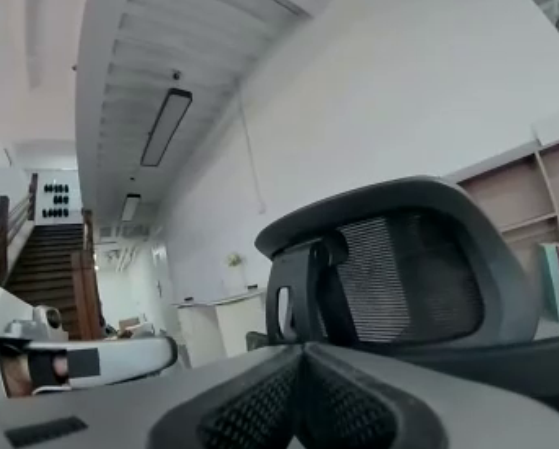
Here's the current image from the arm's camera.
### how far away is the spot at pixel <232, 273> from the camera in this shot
The camera is 2.22m from the spot at pixel <232, 273>.

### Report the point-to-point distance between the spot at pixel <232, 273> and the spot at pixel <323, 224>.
Approximately 2.10m.

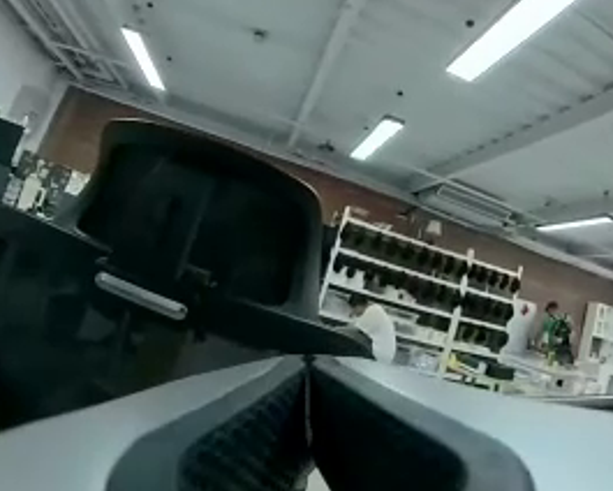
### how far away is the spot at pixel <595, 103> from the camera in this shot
The camera is 2.13m from the spot at pixel <595, 103>.

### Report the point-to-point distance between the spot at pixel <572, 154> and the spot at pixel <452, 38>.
Approximately 1.97m.

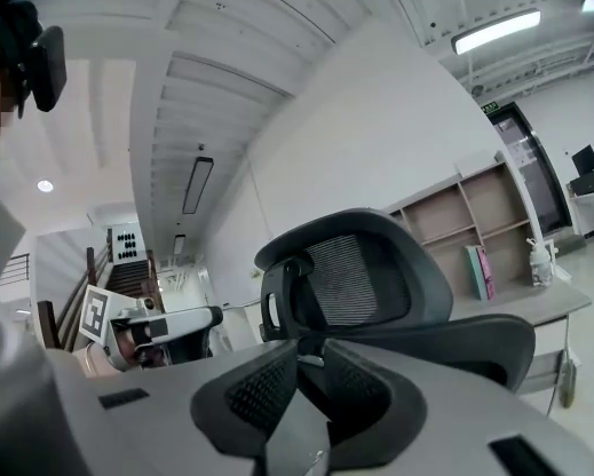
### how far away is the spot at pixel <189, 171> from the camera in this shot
The camera is 2.17m from the spot at pixel <189, 171>.

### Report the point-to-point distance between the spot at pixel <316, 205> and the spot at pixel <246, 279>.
Approximately 1.47m.

